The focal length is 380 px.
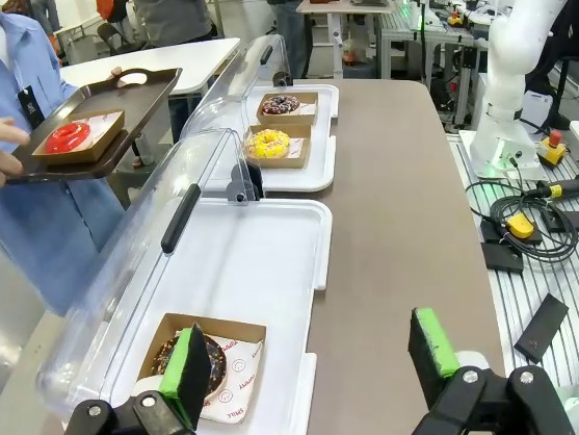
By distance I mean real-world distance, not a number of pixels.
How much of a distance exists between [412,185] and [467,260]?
19.7 centimetres

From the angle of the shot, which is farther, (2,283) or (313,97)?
(2,283)

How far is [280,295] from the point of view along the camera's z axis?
1.717ft

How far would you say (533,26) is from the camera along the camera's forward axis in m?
0.648

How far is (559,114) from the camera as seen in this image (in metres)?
2.469

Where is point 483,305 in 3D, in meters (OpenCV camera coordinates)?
(0.280, 0.126, 0.484)

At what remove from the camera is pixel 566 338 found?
553 millimetres

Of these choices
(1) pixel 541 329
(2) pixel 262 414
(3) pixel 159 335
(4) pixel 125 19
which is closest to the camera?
(2) pixel 262 414

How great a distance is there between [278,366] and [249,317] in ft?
0.279

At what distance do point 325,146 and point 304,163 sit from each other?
2.89 inches

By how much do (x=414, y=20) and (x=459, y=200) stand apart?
2.125m

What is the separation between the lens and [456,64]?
7.855 ft

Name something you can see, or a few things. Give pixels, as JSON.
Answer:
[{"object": "chocolate donut", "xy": [217, 362]}]

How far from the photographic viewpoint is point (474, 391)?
86 mm

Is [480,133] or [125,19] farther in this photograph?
[125,19]

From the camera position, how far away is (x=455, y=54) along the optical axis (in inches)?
92.67

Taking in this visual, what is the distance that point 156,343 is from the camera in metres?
0.446

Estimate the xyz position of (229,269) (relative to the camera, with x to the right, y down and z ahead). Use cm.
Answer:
(-9.1, 7.8, 56.5)
